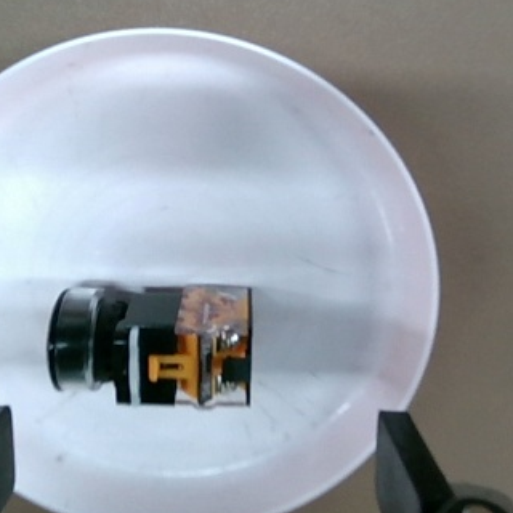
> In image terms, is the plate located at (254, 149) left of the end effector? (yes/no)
no
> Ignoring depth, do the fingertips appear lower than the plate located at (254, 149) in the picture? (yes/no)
yes
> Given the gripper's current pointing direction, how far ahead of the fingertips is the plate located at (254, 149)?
55mm
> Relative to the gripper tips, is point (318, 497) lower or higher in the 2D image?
lower
